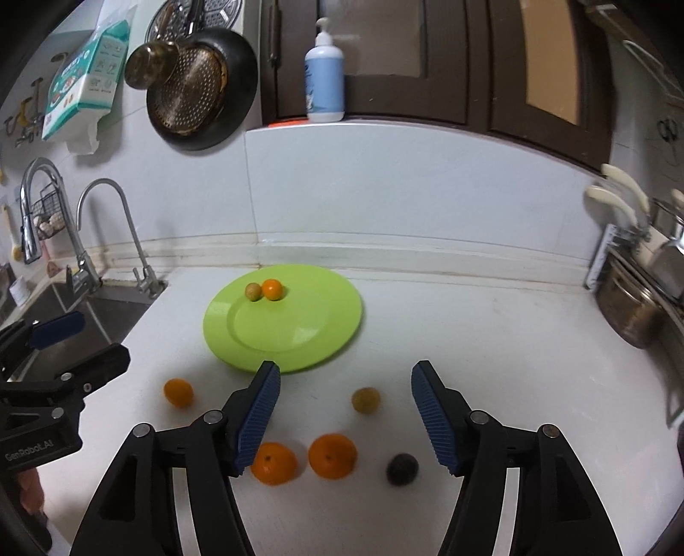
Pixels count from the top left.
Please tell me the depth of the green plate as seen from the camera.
13.1 inches
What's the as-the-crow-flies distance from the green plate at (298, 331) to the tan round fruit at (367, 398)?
5.4 inches
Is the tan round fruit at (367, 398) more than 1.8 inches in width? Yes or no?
No
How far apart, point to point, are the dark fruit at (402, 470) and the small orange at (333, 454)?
2.3 inches
